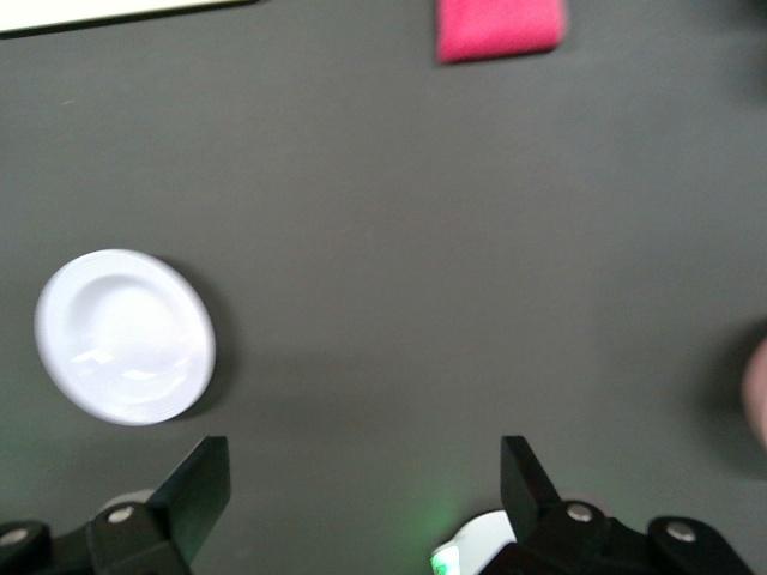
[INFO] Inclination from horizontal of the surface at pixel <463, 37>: 5°
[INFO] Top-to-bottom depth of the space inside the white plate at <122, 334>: 2.3 centimetres
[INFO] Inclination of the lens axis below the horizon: 77°
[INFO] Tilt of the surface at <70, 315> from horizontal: 25°
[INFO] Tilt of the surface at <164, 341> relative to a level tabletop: 11°
